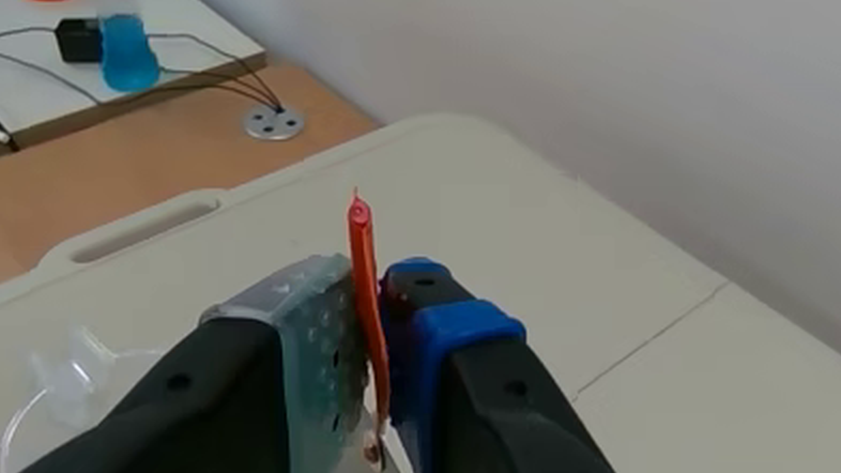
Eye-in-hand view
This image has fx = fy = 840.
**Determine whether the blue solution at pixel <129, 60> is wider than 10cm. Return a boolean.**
False

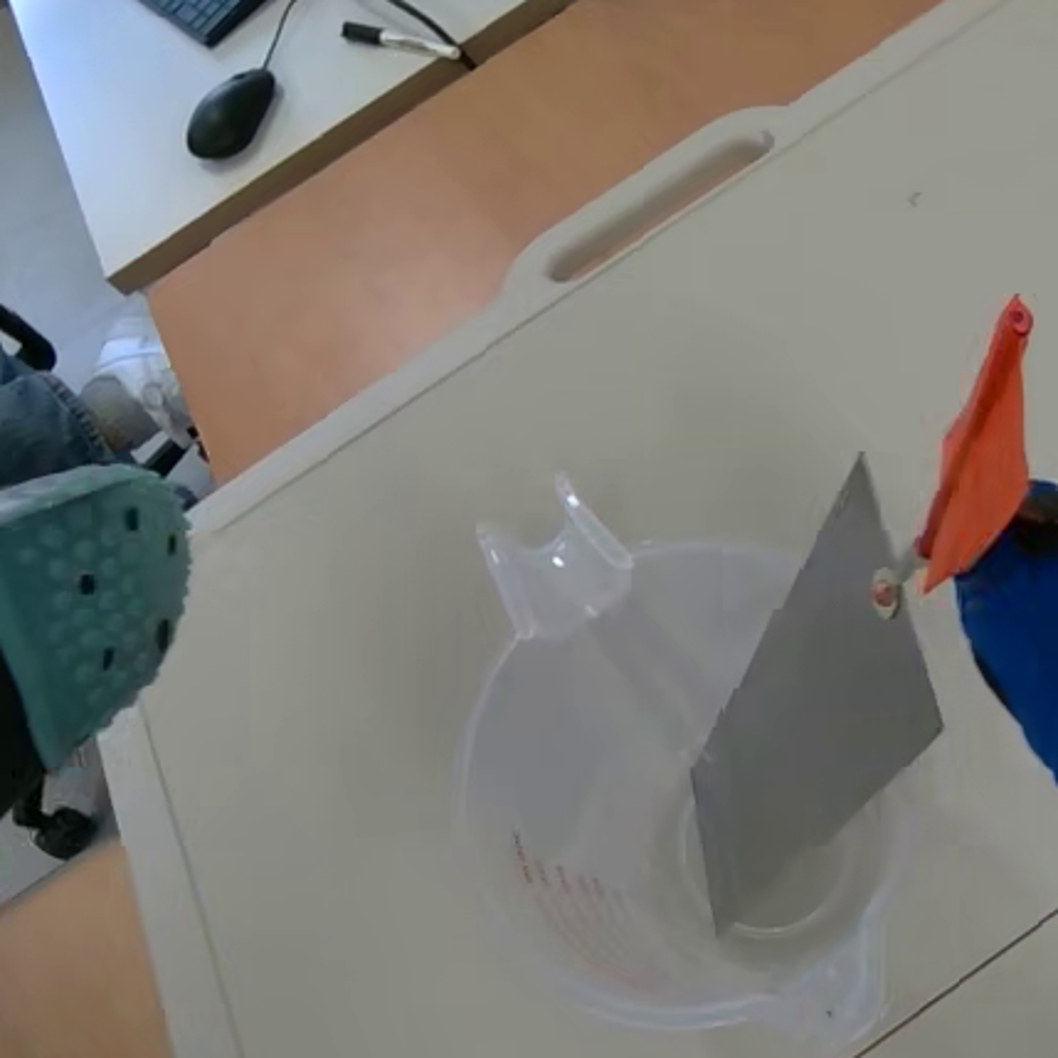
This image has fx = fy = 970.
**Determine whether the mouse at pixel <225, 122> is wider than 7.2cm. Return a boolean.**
False

